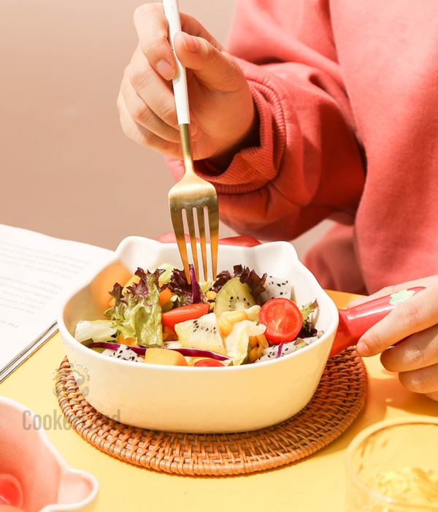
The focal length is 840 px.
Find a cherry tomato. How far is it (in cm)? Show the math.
Location: (184, 314)
Opposite edges: (161, 320), (209, 306)
Size in pixels = √((209 - 161)² + (320 - 306)²) = 50 px
Physical size ≈ 3.0 cm
Depth = focal length × physical size / size in pixels = 840 × 3.0 / 50 = 50.4 cm
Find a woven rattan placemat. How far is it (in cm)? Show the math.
Location: (227, 448)
Opposite edges: (82, 437), (358, 413)
Size in pixels = √((358 - 82)² + (437 - 413)²) = 277 px
Physical size ≈ 14.8 cm
Depth = focal length × physical size / size in pixels = 840 × 14.8 / 277 = 44.9 cm
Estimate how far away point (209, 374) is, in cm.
41.9
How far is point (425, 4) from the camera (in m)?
0.656
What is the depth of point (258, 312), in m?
0.505
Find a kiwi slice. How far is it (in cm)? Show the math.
Location: (233, 297)
Opposite edges: (214, 307), (250, 288)
Size in pixels = √((250 - 214)² + (307 - 288)²) = 41 px
Physical size ≈ 2.5 cm
Depth = focal length × physical size / size in pixels = 840 × 2.5 / 41 = 51.2 cm
